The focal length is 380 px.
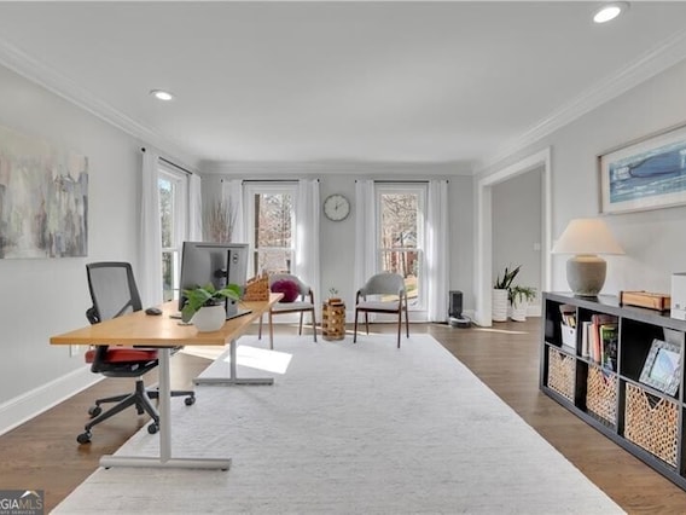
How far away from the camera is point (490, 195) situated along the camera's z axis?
525 cm

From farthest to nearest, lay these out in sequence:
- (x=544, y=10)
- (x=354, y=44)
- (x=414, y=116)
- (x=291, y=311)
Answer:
1. (x=291, y=311)
2. (x=414, y=116)
3. (x=354, y=44)
4. (x=544, y=10)

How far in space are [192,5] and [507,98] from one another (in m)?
2.35

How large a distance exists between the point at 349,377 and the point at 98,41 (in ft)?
9.40

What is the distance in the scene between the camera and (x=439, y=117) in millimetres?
3453

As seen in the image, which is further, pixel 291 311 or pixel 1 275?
pixel 291 311

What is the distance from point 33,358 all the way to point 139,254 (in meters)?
1.44

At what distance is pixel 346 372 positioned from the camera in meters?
3.30

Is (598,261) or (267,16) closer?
(267,16)

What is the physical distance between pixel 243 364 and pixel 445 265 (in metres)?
3.19

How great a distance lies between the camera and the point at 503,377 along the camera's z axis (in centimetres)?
317

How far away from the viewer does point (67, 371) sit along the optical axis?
113 inches

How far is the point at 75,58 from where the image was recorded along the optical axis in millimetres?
2439

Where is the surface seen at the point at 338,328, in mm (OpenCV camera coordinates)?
(-44, 845, 4492)

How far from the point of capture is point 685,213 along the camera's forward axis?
210 cm

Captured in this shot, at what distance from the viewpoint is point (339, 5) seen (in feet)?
6.06

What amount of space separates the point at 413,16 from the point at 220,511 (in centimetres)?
249

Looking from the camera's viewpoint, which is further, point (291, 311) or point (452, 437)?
point (291, 311)

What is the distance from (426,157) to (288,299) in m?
2.59

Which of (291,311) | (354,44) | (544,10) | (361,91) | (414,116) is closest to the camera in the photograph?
(544,10)

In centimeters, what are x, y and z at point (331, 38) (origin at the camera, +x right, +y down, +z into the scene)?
(-6, -125, 214)

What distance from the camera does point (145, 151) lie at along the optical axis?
12.6 ft

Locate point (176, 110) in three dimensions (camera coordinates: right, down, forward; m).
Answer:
(-1.46, -1.30, 3.37)
